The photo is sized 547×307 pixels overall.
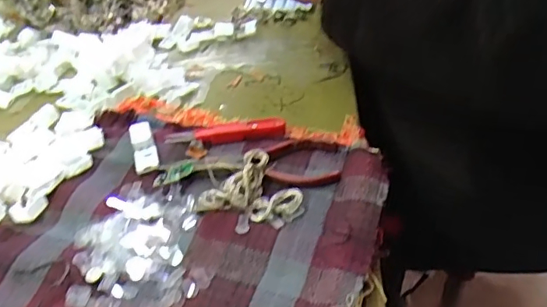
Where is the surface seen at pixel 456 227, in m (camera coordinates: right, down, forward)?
(0.222, 0.090, 0.659)

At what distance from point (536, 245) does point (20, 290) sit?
0.578 m

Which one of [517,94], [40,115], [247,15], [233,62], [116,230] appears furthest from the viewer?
[247,15]

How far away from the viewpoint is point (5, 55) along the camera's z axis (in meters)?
0.666

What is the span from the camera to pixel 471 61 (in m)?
0.503

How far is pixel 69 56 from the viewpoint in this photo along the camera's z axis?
0.663 metres

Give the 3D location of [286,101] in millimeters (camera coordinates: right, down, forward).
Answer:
(14, -55, 572)

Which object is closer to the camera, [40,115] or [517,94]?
[517,94]

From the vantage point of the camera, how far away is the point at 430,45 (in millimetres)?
521

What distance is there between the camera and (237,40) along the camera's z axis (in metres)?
0.700

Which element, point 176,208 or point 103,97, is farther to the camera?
point 103,97

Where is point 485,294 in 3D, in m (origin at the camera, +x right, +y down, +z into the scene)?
(0.472, 0.314, 1.209)

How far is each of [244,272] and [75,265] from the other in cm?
12.4

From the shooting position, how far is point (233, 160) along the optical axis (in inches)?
18.14

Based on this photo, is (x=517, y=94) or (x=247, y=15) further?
(x=247, y=15)

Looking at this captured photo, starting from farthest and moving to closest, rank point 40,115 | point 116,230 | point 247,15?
point 247,15 > point 40,115 > point 116,230

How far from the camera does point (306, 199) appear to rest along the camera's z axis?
0.428m

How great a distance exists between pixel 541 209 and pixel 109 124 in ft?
1.622

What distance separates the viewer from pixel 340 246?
1.278 ft

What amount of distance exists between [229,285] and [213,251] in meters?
0.032

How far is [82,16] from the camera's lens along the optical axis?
0.709 metres

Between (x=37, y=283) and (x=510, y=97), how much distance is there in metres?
0.447

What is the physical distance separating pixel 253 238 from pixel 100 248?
0.114 m
